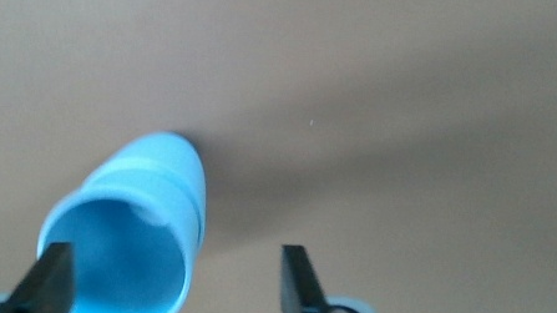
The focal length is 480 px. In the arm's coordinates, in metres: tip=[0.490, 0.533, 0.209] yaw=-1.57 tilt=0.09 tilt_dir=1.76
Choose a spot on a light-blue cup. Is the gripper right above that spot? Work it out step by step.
Light-blue cup: at (143, 198)
Spot straight below the gripper: (220, 131)
Gap right in the image ≈ -0.025 m
Gap up in the image ≈ 0.003 m
Image right, in the arm's axes = (cos(yaw), sin(yaw)) = (cos(-1.57), sin(-1.57)) = (0.001, -1.000)
Image up, in the arm's axes = (-sin(yaw), cos(yaw)) = (1.000, 0.001)
Move = gap right * image right + gap up * image up = -0.025 * (0.001, -1.000) + 0.003 * (1.000, 0.001) = (0.003, 0.025) m
Target = tip + move = (0.490, 0.533) + (0.003, 0.025) = (0.493, 0.558) m
Distance to move = sqrt(0.003^2 + 0.025^2) = 0.025 m
Lined up (within 0.02 m)? 0.025 >= 0.02, so no
